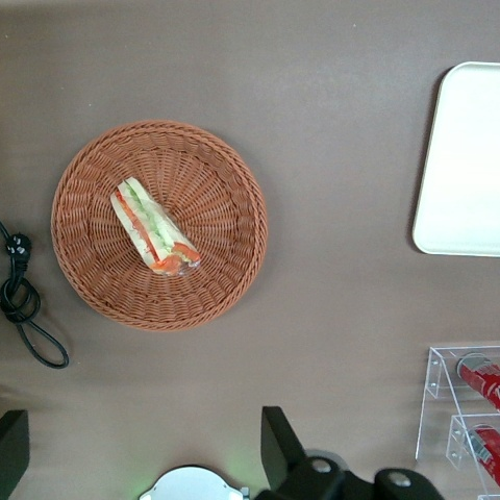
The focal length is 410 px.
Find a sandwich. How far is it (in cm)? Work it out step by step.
Location: (153, 227)
Edges: (134, 245), (168, 216)
Apparent span = sqrt((168 - 134)**2 + (245 - 216)**2) = 45 px
Actual span ~ 5.9 cm
Depth = focal length * actual span / apparent span = 410 * 5.9 / 45 = 53.8 cm
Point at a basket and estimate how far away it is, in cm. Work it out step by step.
Location: (221, 156)
Edges: (51, 226), (267, 226)
Apparent span = 267 - 51 = 216 px
Actual span ~ 29.8 cm
Depth = focal length * actual span / apparent span = 410 * 29.8 / 216 = 56.6 cm
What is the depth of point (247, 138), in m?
0.573
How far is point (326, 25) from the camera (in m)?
0.538
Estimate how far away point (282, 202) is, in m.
0.594
